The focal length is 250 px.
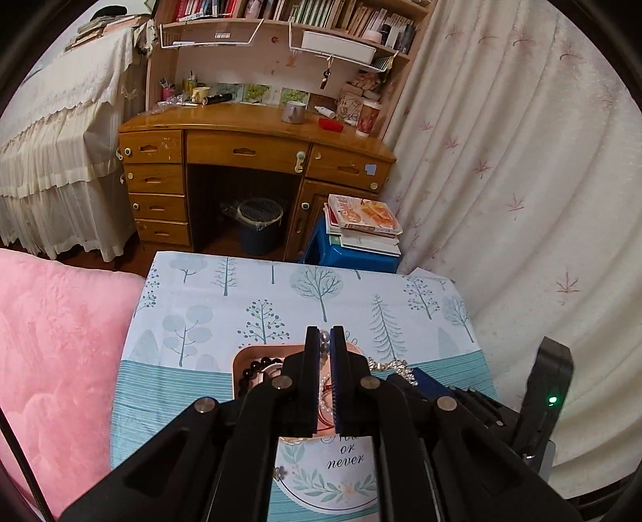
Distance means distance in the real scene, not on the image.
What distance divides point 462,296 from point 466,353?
202mm

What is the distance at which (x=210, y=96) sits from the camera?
0.935 metres

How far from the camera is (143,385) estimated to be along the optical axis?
0.835ft

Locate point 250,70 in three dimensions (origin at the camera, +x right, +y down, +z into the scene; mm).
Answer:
(-368, -1080, 951)

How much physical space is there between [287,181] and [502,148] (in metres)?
1.040

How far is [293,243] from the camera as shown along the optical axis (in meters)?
1.221

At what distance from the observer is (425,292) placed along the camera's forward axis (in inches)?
20.18

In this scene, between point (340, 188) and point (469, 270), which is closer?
point (469, 270)

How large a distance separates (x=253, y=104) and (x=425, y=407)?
4.571 feet

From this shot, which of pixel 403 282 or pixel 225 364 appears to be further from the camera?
pixel 403 282

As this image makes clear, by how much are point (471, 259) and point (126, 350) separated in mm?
762

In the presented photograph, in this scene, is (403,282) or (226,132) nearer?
(403,282)

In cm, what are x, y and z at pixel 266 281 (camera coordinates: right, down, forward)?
(-9.4, 1.6, 42.9)

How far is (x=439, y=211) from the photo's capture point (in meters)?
0.702

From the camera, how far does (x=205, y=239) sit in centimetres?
126.8

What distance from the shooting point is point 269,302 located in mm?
402

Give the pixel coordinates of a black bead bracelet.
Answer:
(251,372)

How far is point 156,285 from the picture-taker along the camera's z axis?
36.0cm
